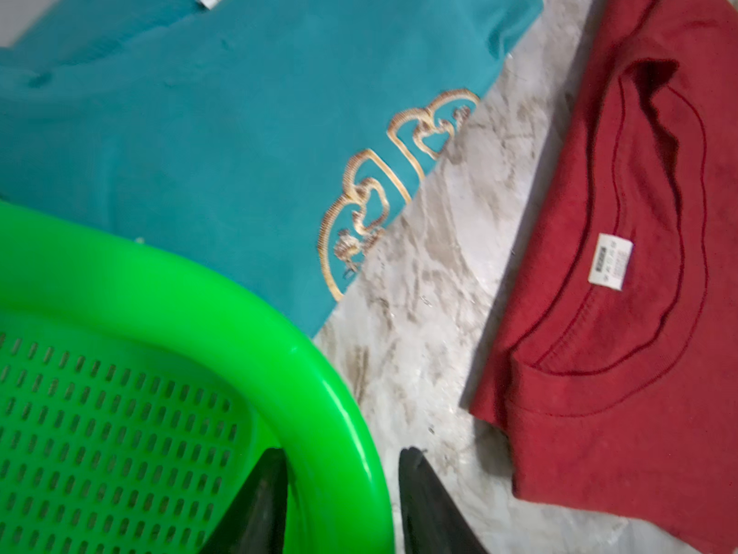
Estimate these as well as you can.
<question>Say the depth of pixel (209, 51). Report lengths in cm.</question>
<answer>14.1 centimetres</answer>
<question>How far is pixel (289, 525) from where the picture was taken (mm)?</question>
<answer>80 millimetres</answer>
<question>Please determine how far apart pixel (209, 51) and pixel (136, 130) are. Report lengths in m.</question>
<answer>0.048 metres</answer>
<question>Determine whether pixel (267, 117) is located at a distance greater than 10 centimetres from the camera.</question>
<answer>yep</answer>
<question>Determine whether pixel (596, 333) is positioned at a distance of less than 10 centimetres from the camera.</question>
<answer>nope</answer>
